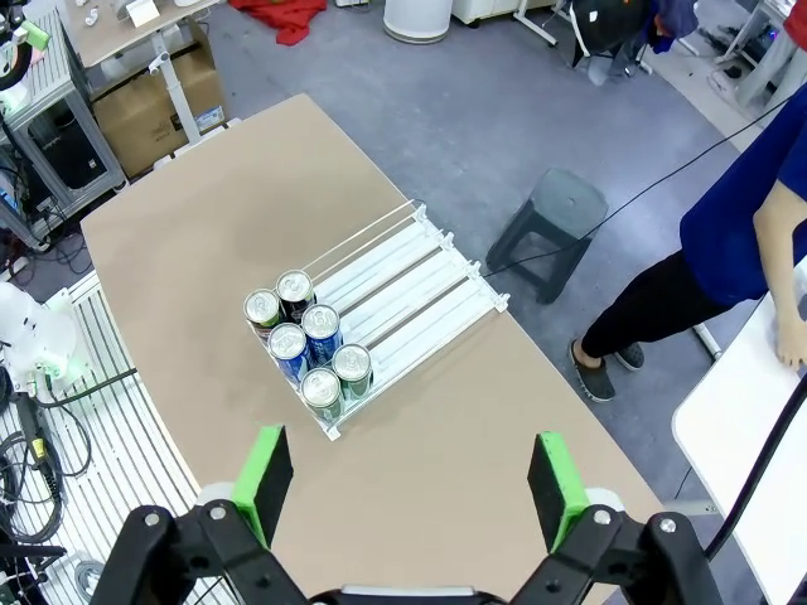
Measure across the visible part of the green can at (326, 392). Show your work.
True size ≈ 4.9 cm
Endpoints: (309, 407), (338, 383)
Size in the image = sqrt((338 - 309)^2 + (407 - 383)^2) = 38 px
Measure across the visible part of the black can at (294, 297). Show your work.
True size ≈ 4.9 cm
Endpoints: (281, 302), (313, 290)
Size in the image = sqrt((313 - 281)^2 + (302 - 290)^2) = 34 px
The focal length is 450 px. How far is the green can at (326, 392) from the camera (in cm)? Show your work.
Depth = focal length * true size / size in the image = 450 * 4.9 / 38 = 58.0 cm
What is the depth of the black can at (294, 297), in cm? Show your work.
Depth = focal length * true size / size in the image = 450 * 4.9 / 34 = 64.9 cm
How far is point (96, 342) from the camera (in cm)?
83.6
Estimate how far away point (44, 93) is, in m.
1.14
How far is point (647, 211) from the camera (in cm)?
205.9
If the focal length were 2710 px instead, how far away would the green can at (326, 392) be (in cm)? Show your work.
Depth = focal length * true size / size in the image = 2710 * 4.9 / 38 = 349.4 cm
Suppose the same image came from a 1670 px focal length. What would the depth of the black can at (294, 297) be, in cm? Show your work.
Depth = focal length * true size / size in the image = 1670 * 4.9 / 34 = 240.7 cm
